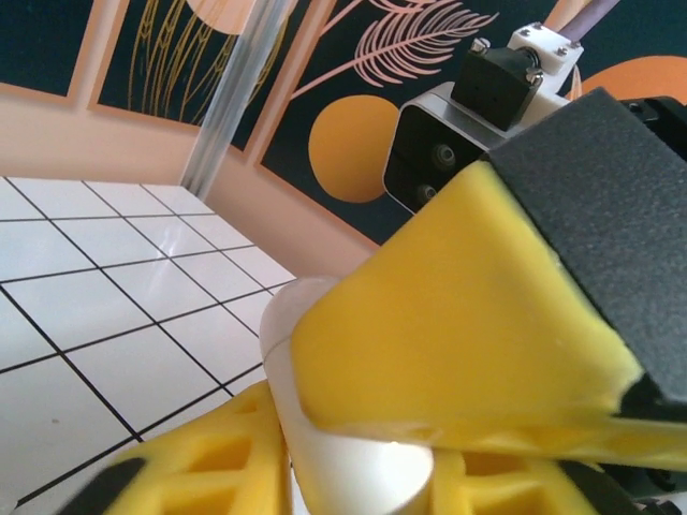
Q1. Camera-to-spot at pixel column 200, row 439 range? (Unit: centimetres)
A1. 6.8 cm

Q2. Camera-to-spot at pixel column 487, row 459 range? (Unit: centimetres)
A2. 6.3 cm

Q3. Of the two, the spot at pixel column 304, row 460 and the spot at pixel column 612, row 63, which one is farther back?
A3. The spot at pixel column 612, row 63

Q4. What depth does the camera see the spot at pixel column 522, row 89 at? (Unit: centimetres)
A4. 12.4 cm

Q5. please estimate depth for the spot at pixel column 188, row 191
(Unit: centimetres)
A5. 78.8 cm

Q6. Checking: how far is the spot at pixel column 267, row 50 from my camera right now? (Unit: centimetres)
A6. 74.0 cm

